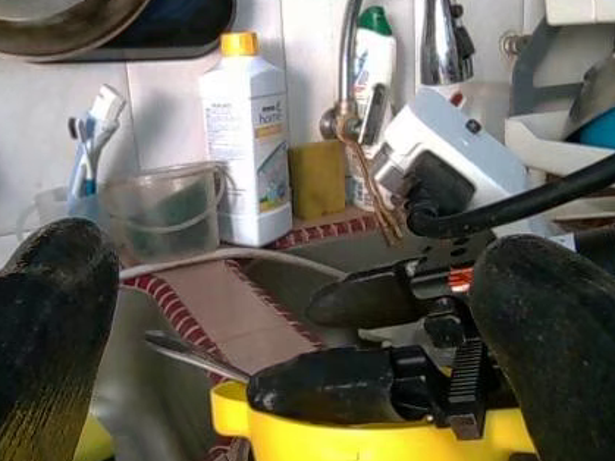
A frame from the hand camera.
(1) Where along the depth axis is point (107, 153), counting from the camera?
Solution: around 25.6 in
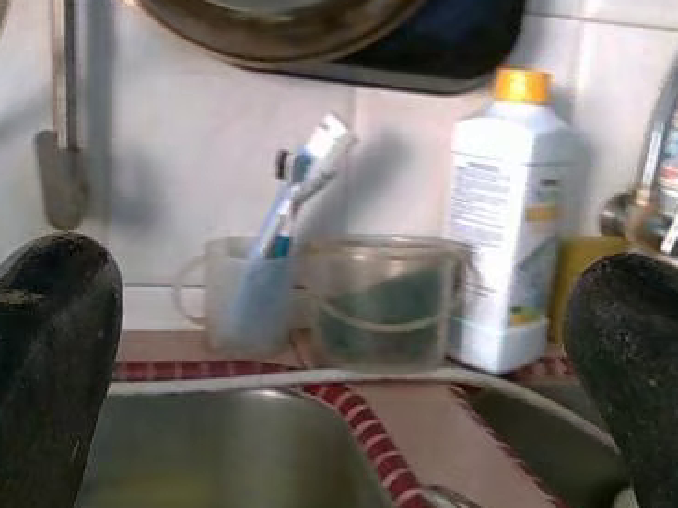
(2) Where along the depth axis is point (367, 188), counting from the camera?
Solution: around 24.6 in
